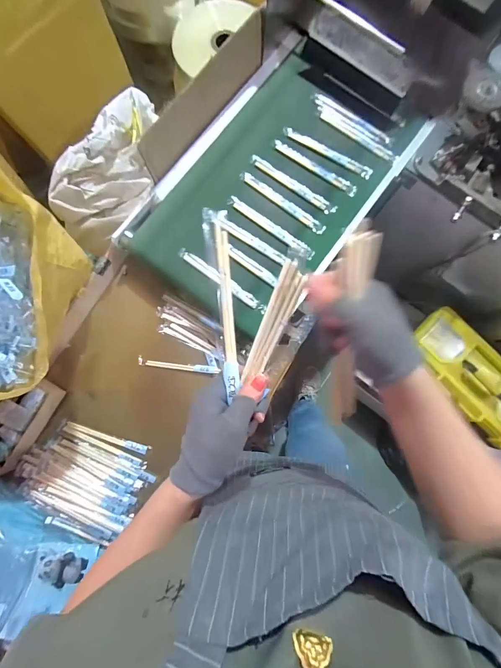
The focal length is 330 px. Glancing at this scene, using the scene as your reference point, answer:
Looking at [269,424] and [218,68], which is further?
[269,424]

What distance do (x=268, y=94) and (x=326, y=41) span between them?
6.43 inches

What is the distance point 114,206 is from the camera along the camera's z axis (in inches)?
38.72

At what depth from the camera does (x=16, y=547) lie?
25.44 inches

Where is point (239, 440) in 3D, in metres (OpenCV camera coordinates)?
(-0.011, 0.102, 0.313)

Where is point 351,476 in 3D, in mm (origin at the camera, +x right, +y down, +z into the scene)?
(187, 263, 601)

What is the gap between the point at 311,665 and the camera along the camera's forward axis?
0.181m

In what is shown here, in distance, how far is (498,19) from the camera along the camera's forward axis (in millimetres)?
722

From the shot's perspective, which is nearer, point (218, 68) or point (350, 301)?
point (350, 301)

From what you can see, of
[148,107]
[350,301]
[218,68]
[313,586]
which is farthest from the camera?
[148,107]

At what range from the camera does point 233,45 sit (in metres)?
0.685

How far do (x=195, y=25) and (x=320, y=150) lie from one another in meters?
0.859

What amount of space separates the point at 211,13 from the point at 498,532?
155.9cm

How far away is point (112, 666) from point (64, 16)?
4.246 feet

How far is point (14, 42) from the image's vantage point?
0.802 metres

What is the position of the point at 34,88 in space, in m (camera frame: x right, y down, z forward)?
(-0.597, -0.677, 0.898)

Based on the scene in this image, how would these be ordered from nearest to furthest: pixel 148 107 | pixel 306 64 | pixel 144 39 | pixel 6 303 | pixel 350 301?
pixel 350 301, pixel 6 303, pixel 306 64, pixel 148 107, pixel 144 39

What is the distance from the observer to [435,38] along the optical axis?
0.707 m

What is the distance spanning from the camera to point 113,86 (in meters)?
1.063

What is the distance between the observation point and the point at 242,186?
0.739 m

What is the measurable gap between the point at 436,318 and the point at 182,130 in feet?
2.709

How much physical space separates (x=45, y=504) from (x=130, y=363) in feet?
1.151

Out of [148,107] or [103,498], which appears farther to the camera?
[148,107]
